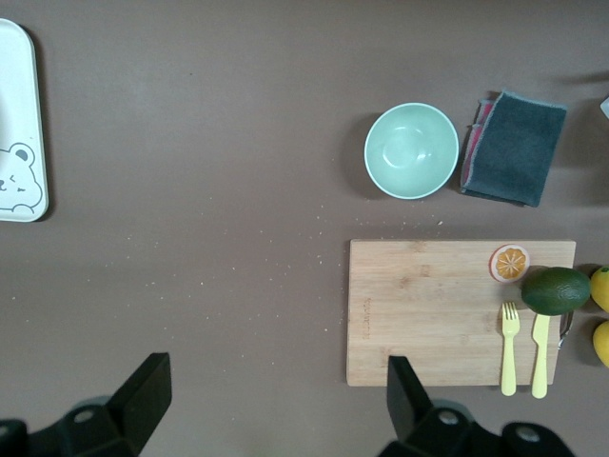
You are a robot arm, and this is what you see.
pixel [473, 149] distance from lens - 20 inches.
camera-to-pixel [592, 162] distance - 20 inches.
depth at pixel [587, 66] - 19 inches.
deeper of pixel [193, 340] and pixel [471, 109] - Pixel [193, 340].
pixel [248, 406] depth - 24 inches.
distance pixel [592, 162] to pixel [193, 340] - 26 inches.
